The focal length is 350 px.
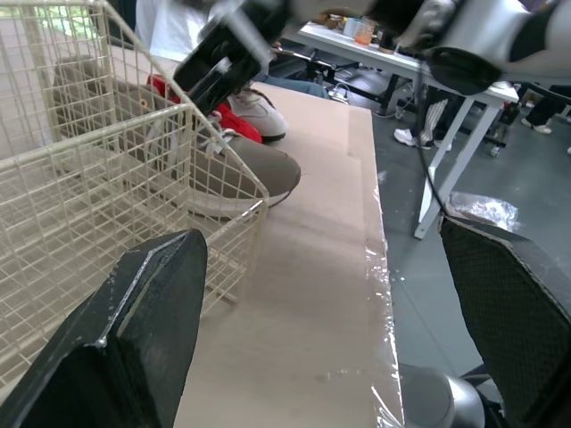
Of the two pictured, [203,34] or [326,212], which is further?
[326,212]

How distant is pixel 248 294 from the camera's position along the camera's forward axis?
280mm

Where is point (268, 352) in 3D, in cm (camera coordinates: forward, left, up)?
(24.5, 1.4, -9.7)

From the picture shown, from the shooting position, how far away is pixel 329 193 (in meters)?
0.42

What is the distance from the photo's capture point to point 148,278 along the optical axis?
66mm

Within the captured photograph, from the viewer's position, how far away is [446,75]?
1.021 feet

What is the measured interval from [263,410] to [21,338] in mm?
157

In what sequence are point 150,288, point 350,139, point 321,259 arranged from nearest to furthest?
1. point 150,288
2. point 321,259
3. point 350,139

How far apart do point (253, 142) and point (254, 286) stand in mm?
151

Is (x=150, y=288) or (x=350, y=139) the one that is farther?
(x=350, y=139)

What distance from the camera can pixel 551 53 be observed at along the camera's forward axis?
256 millimetres

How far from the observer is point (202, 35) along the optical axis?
283mm

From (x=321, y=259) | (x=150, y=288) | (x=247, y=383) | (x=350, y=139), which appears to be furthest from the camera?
(x=350, y=139)

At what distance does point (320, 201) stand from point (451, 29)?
0.675 feet

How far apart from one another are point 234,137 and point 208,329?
186 millimetres

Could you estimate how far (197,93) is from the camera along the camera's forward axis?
0.937ft

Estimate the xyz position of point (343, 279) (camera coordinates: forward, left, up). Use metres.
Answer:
(0.315, -0.050, -0.058)

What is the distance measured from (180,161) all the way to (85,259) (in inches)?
4.37

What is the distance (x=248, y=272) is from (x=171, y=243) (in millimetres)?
217

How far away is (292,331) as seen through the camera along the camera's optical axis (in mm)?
262

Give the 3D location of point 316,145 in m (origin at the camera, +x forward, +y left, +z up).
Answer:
(0.518, -0.041, 0.101)

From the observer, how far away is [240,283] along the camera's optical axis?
0.935ft

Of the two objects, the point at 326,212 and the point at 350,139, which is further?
the point at 350,139
